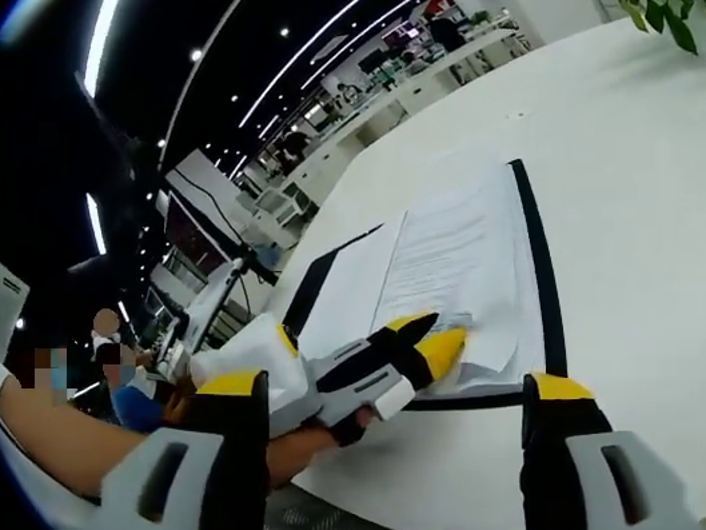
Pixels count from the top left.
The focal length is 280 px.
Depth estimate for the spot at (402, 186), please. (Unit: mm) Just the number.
569
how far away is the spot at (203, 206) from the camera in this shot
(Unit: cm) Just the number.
432.2
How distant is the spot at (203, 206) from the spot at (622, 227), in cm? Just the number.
512.9
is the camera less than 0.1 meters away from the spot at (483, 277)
No.
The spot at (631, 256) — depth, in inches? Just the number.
5.3
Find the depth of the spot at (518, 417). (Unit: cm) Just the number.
14.5
